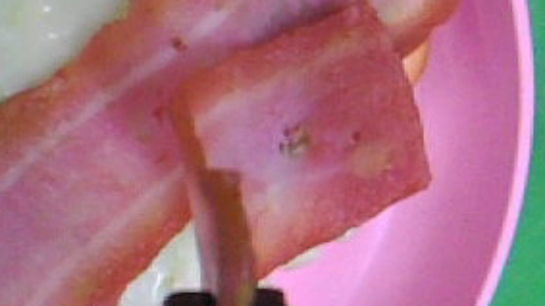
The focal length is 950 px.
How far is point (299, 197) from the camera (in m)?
0.19
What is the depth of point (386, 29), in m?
0.19
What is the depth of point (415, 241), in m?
0.23
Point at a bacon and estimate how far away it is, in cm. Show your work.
Location: (309, 112)
Opposite edges: (258, 45), (353, 226)
Apparent size = sqrt((353 - 258)^2 + (226 - 45)^2) = 204 px
True size ≈ 4.1 cm
Depth = focal length * true size / apparent size = 950 * 4.1 / 204 = 19.1 cm
